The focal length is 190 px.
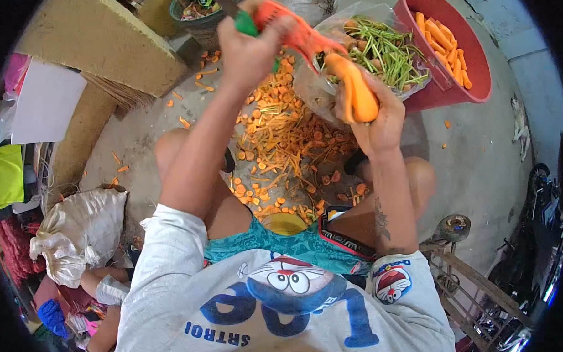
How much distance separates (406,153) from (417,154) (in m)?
0.07

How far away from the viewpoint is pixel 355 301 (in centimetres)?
21.4

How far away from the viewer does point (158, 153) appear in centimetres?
29.7

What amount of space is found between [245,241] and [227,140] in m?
0.25

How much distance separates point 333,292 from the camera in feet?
0.79

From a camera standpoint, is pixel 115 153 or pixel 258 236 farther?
pixel 115 153

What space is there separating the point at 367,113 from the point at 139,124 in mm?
1068

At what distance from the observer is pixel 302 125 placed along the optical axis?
81.5cm

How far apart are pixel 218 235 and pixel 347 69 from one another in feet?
1.24

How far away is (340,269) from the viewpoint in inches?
15.67

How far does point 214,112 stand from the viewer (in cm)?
22.4

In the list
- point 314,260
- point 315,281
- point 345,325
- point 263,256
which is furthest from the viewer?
point 314,260

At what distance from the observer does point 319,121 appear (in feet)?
2.67

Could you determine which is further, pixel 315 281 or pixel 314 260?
pixel 314 260

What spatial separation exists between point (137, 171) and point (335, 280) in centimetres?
109.4

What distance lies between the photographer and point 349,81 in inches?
7.90

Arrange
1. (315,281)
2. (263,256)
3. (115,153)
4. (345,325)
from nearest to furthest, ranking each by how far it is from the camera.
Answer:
1. (345,325)
2. (315,281)
3. (263,256)
4. (115,153)

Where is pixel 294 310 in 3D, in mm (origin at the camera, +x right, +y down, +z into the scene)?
(17, 176, 207)

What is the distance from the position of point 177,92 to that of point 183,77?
0.271 ft

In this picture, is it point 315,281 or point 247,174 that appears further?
point 247,174

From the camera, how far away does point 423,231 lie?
36.30 inches

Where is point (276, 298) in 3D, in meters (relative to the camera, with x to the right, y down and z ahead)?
(-0.006, 0.158, 0.212)

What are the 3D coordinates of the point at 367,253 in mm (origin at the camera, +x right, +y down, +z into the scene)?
(192, 173, 373)
